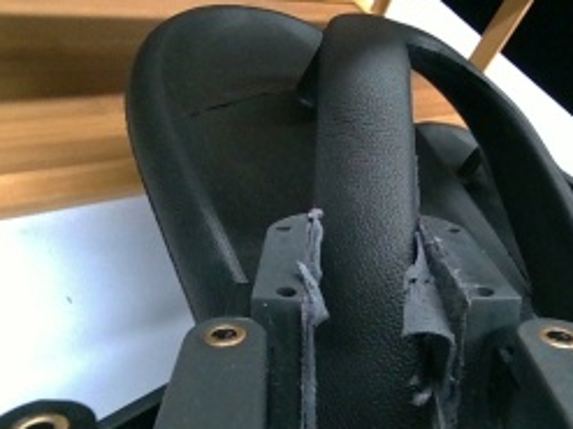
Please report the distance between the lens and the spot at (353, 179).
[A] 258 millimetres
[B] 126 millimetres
B
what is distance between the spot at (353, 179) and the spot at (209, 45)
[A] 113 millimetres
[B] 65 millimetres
A
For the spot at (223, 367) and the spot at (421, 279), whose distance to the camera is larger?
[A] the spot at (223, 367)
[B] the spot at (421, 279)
B
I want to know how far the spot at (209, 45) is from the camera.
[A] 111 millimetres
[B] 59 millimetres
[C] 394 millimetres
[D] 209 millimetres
D
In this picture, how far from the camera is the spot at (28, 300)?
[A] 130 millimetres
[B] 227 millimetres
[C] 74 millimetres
B
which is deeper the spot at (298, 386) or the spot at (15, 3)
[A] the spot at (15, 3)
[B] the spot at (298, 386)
A
